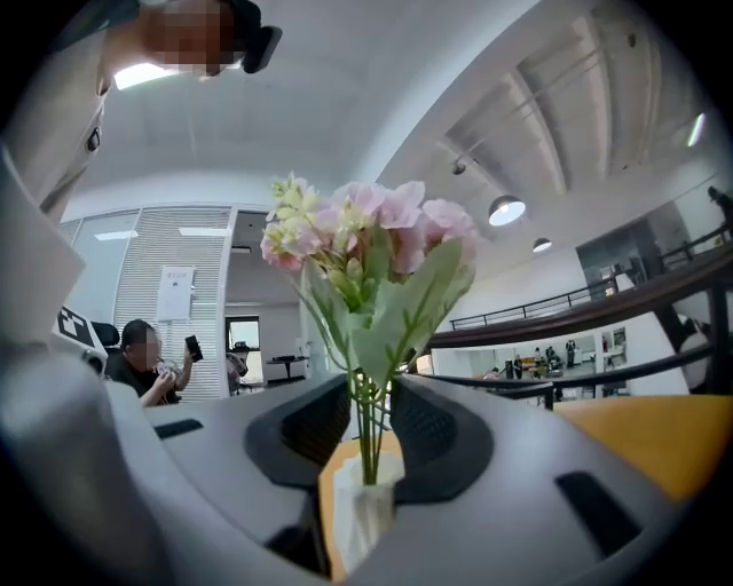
| 3D dist the blooms at x=367, y=242 to the spot at x=218, y=340 | 157cm. |
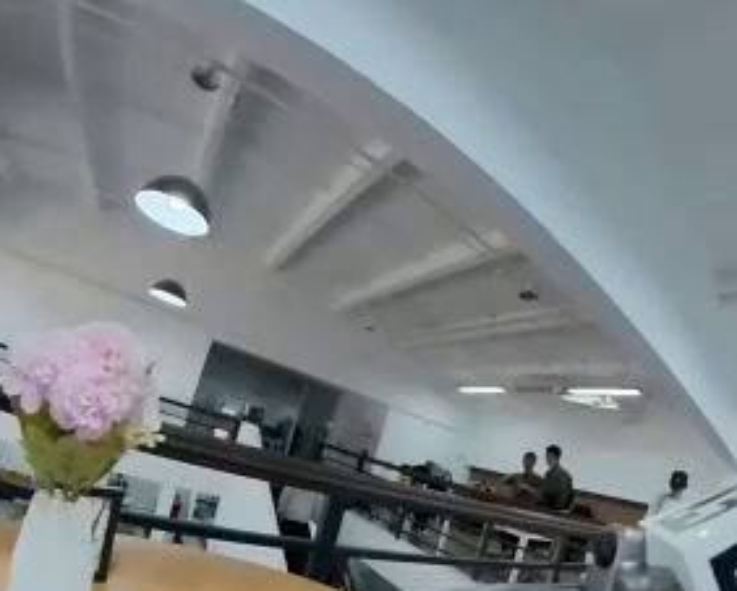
| 3D dist the spot at x=82, y=244 to the spot at x=492, y=469 | 714cm. |
